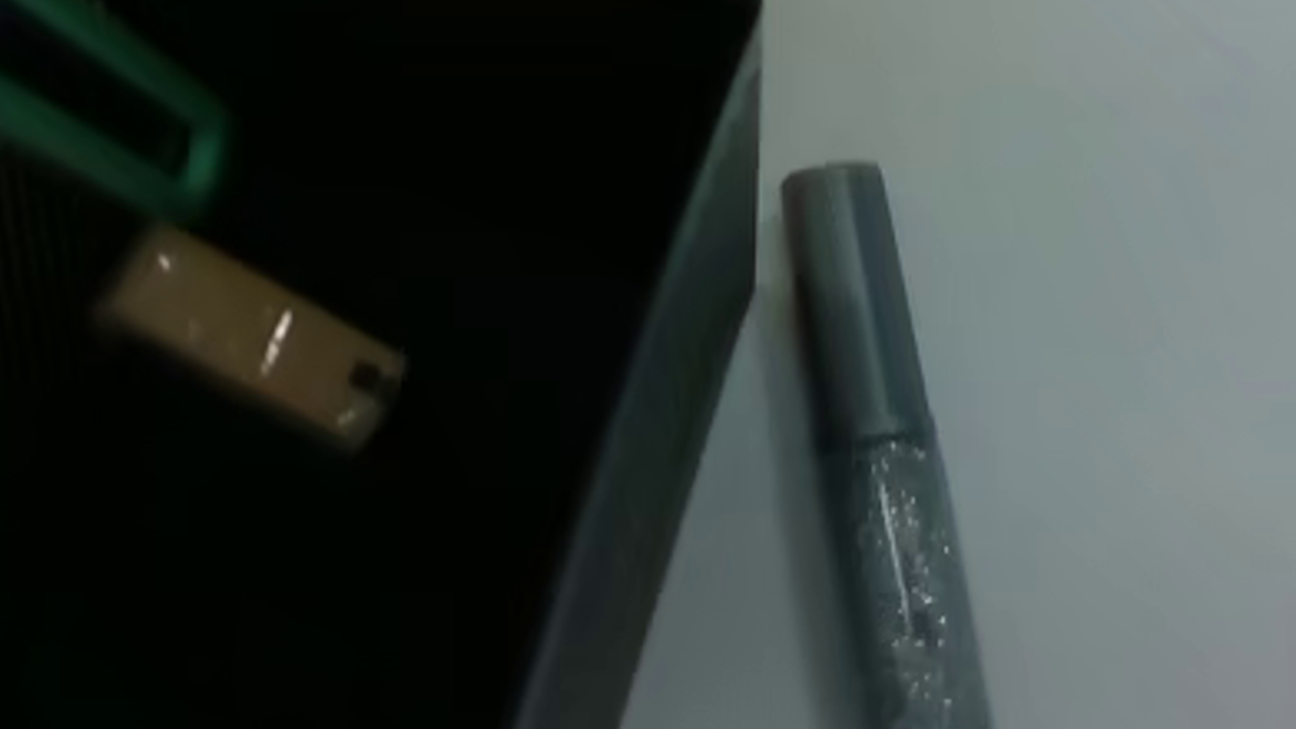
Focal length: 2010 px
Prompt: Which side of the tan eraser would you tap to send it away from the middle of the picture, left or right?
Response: right

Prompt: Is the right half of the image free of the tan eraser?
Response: yes

